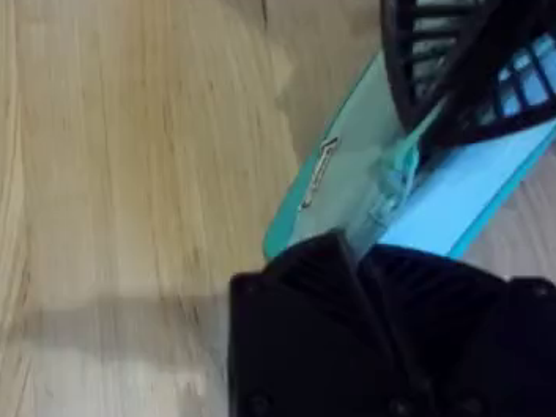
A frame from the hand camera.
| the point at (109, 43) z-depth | 310 millimeters. |
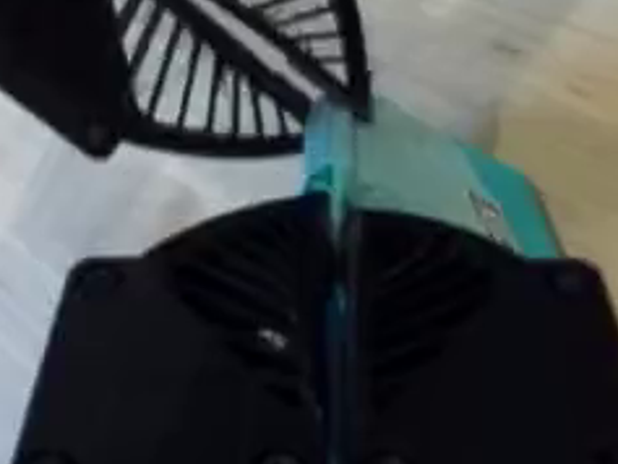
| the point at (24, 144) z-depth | 401 millimeters. |
